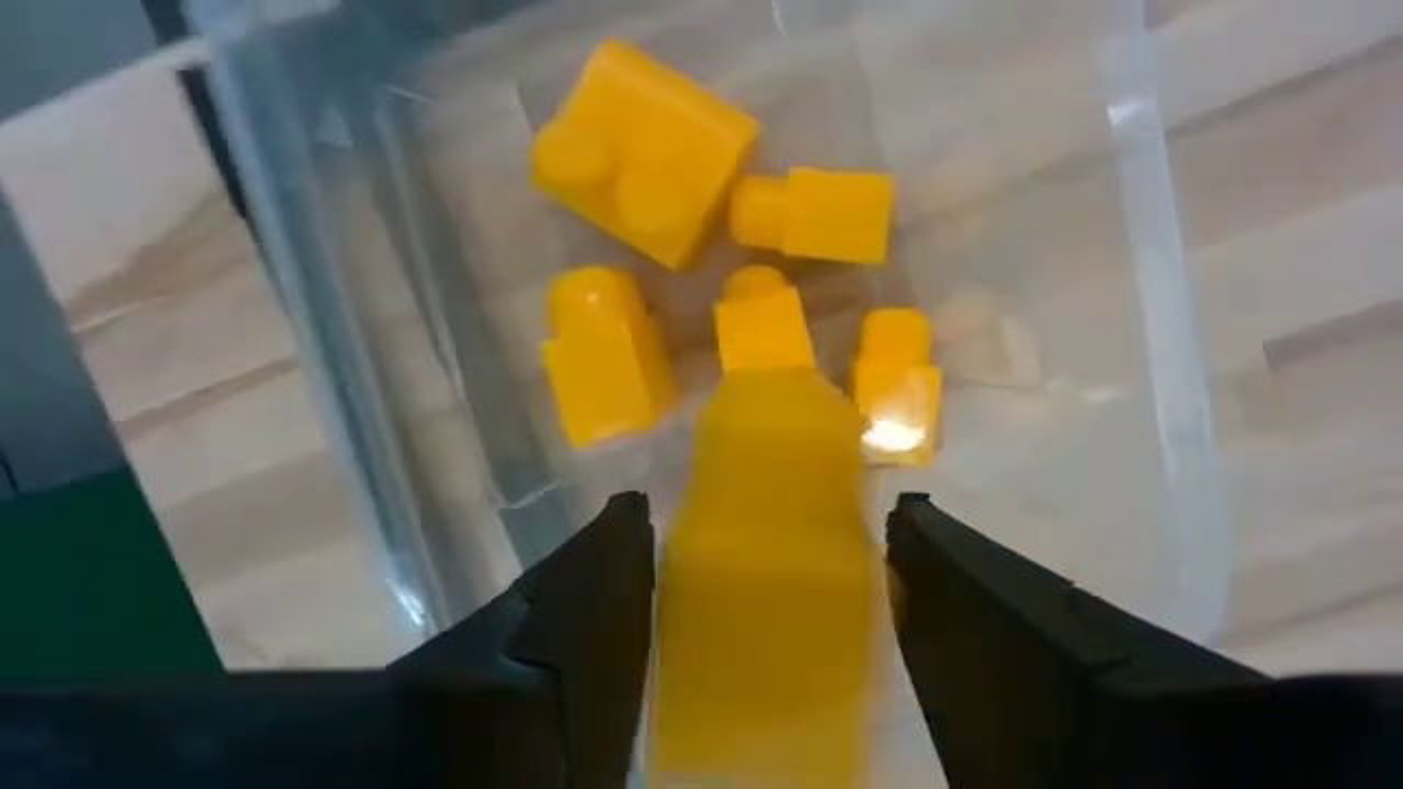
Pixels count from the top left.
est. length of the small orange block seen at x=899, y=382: 6 centimetres
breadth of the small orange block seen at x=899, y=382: 3 centimetres
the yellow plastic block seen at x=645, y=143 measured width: 6 centimetres
